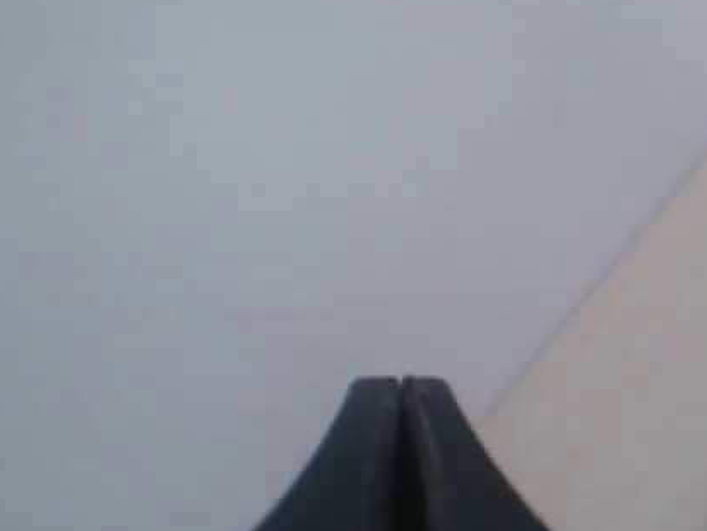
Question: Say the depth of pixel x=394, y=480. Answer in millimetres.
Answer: 93 millimetres

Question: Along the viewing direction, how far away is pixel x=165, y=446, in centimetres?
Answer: 70.8 centimetres

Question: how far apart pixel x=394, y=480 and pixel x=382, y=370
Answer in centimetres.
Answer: 63.4 centimetres

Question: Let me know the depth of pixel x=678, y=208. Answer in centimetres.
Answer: 66.7 centimetres

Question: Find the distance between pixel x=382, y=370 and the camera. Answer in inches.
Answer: 28.5 inches

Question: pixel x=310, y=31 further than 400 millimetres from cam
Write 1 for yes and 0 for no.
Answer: 1

